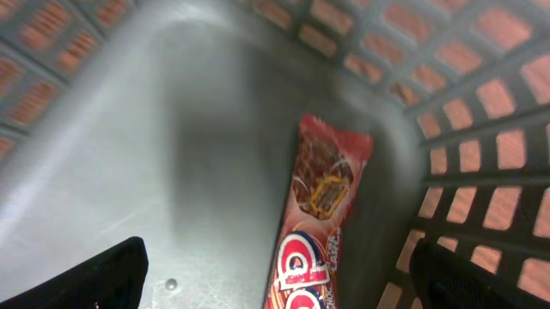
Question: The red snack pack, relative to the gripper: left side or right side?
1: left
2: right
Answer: 2

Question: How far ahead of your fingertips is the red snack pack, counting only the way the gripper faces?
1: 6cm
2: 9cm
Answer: 2

